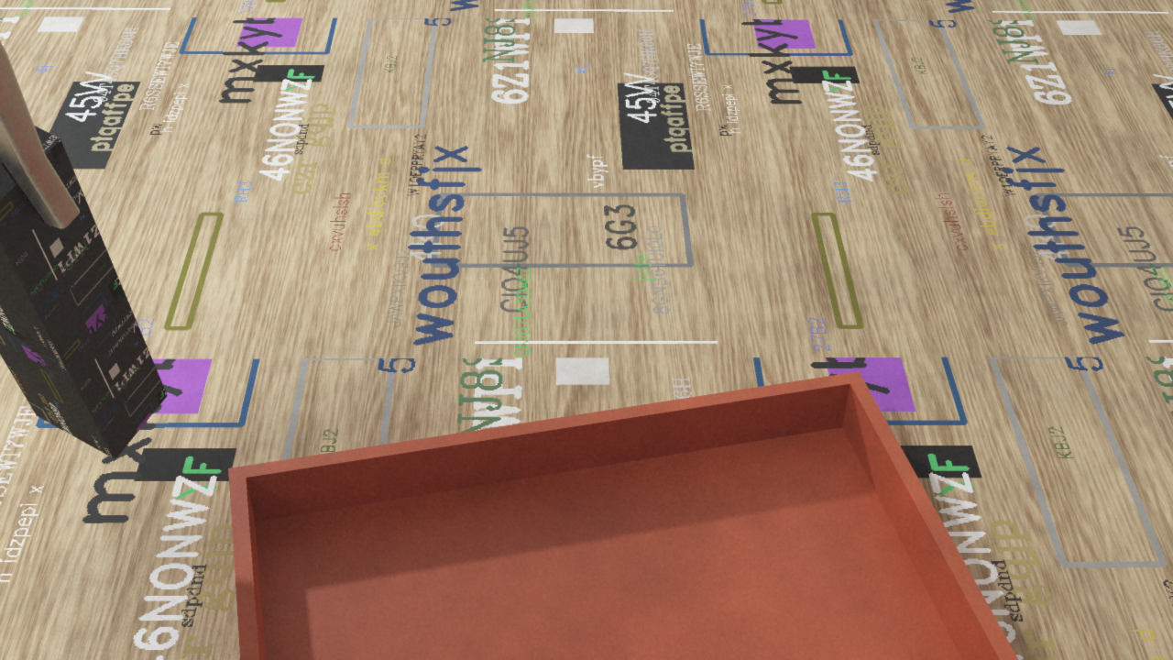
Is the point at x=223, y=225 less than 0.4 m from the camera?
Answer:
no
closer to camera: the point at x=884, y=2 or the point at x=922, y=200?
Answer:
the point at x=922, y=200
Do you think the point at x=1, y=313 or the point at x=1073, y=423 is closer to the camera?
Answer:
the point at x=1, y=313
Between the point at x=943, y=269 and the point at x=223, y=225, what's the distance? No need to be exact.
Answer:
0.43 m
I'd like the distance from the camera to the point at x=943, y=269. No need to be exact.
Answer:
0.84 m
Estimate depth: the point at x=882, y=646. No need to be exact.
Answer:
0.63 m
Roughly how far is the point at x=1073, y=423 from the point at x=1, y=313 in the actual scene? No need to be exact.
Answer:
0.52 m
